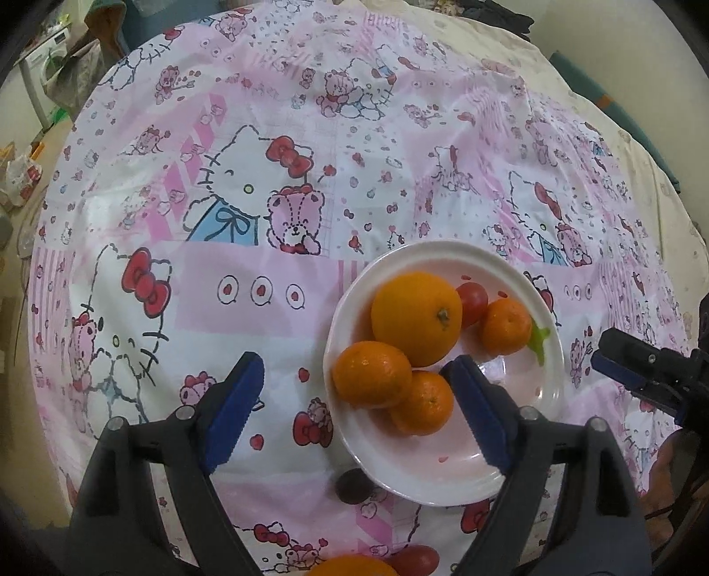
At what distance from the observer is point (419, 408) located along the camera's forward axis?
0.473 ft

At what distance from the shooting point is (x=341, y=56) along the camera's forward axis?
275 mm

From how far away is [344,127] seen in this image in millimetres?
252

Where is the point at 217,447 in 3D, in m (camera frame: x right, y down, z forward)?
(-0.041, 0.048, 0.063)

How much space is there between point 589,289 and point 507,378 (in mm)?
175

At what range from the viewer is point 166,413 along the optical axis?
0.122 metres

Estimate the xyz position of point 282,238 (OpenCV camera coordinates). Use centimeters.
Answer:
(-5.3, -3.2, 18.7)

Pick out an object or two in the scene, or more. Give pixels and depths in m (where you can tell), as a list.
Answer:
- white plate (545, 319): 0.197 m
- red tomato (473, 302): 0.189 m
- cream blanket (641, 164)
- pink patterned cloth (265, 199): 0.196 m

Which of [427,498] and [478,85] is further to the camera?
[478,85]

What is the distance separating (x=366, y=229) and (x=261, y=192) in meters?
0.089

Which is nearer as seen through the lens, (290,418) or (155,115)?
(290,418)

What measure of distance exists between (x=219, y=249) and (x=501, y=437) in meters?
0.184

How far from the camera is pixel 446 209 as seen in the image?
242 millimetres

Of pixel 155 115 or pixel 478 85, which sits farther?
pixel 478 85

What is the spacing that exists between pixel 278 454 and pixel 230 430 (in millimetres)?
83

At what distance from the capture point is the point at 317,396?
0.157 metres

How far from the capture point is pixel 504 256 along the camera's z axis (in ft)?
0.772

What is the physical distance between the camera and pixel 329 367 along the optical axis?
0.153m
